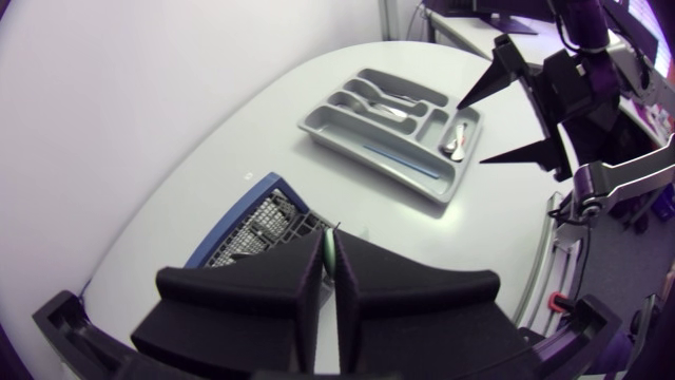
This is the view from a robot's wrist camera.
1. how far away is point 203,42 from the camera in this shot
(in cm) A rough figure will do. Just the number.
55
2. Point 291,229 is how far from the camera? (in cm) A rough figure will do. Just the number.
30
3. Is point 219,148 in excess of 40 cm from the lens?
yes
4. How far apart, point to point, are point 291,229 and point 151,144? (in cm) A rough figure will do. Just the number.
55
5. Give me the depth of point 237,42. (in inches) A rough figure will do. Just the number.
25
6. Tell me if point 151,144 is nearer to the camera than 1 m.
yes
